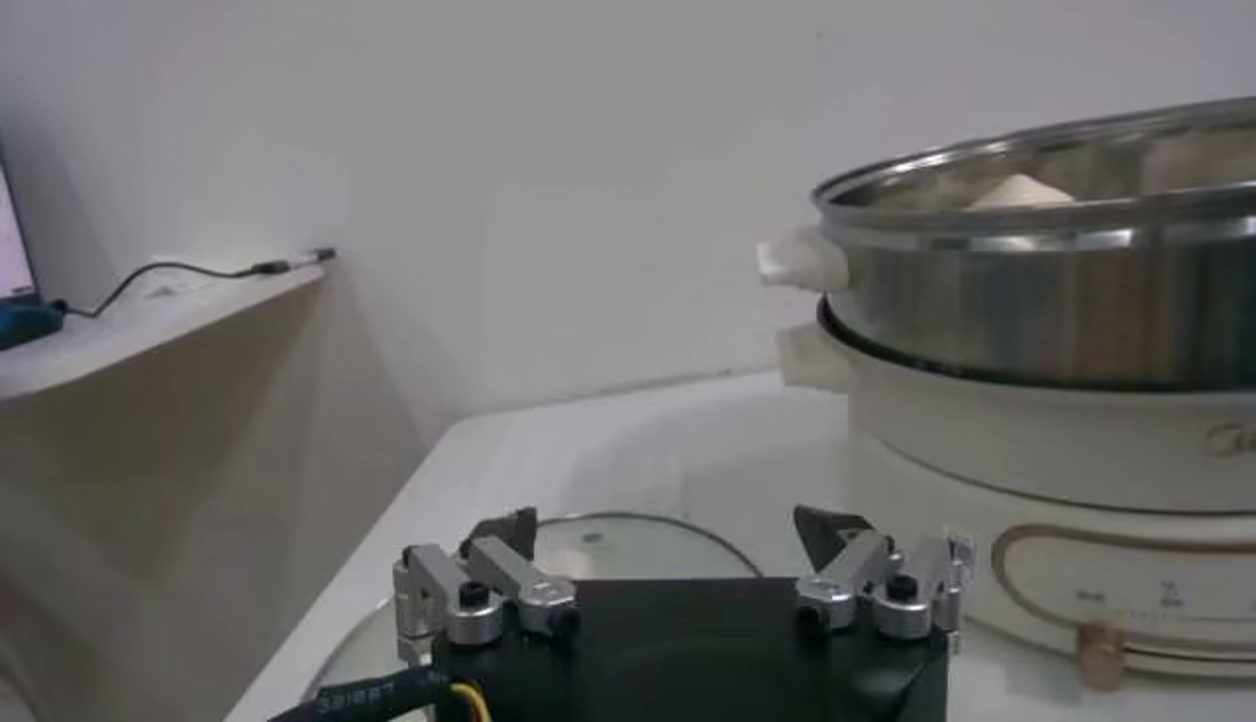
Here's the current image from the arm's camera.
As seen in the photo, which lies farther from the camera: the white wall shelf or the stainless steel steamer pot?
The white wall shelf
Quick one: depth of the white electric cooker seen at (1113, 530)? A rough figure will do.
~0.27 metres
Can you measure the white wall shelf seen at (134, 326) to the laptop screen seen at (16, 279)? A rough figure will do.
~0.28 metres
